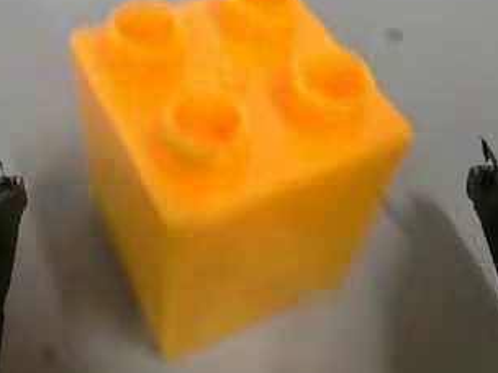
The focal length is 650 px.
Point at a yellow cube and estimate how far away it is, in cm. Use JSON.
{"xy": [235, 159], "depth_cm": 7.3}
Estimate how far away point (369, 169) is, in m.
0.08
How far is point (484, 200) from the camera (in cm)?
9.3
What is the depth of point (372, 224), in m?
0.11
